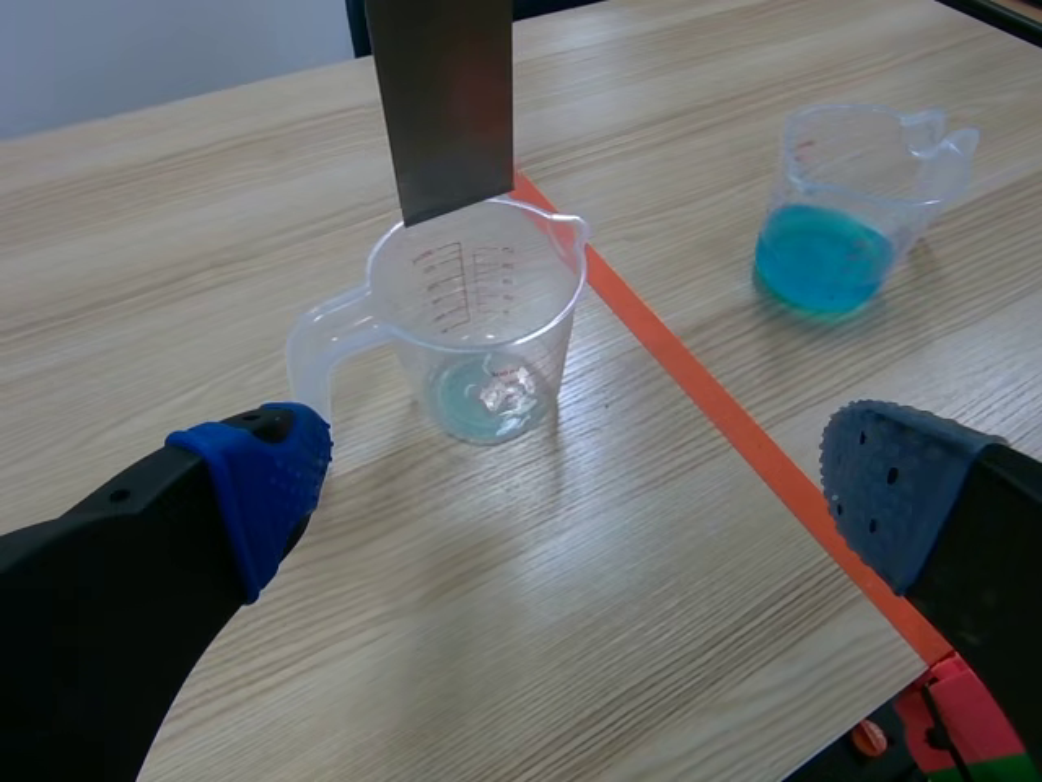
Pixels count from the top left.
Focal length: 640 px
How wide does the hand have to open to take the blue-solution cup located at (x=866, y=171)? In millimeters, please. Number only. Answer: 77
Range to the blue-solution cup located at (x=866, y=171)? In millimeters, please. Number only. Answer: 369
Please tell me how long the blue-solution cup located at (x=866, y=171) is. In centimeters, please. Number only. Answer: 11.3
